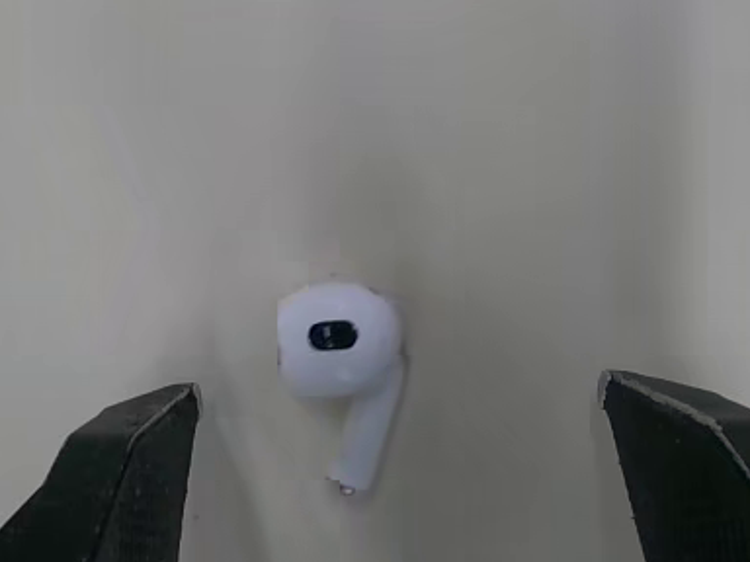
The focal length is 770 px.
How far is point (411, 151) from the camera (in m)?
0.100
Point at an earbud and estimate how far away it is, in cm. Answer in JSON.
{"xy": [336, 328], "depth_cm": 10.1}
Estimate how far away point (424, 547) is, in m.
0.112
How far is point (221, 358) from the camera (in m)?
0.105
